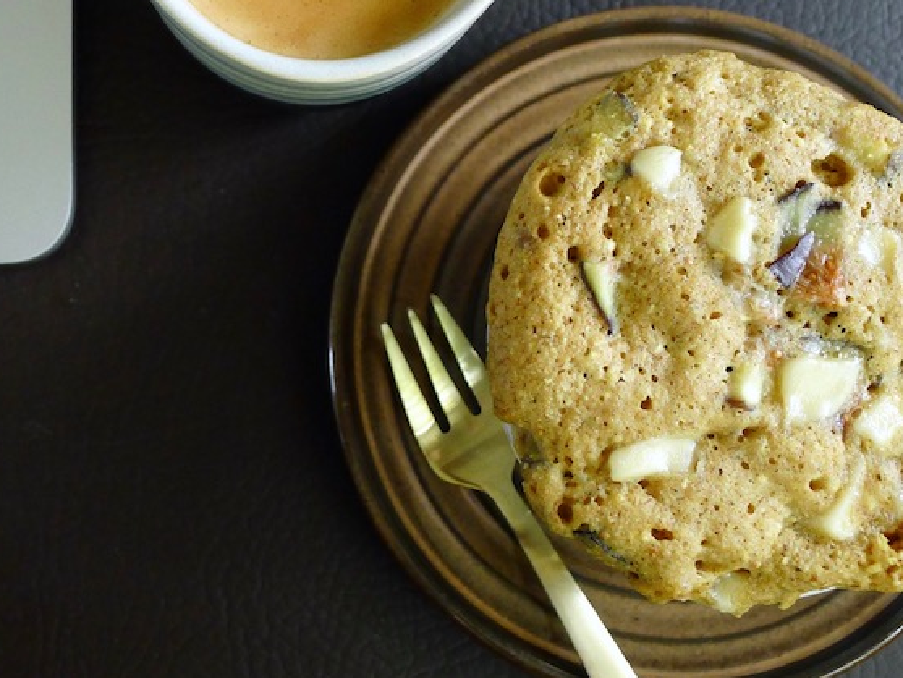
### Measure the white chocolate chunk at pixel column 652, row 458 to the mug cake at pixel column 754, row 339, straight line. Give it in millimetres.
about 32 millimetres

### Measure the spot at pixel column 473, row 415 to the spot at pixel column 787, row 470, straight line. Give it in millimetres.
about 71 millimetres

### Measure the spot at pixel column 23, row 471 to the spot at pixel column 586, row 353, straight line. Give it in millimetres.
about 144 millimetres

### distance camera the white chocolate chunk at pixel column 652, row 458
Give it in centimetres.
about 30.0 centimetres

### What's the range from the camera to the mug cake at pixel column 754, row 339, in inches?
about 11.9 inches

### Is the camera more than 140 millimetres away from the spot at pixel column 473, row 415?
yep

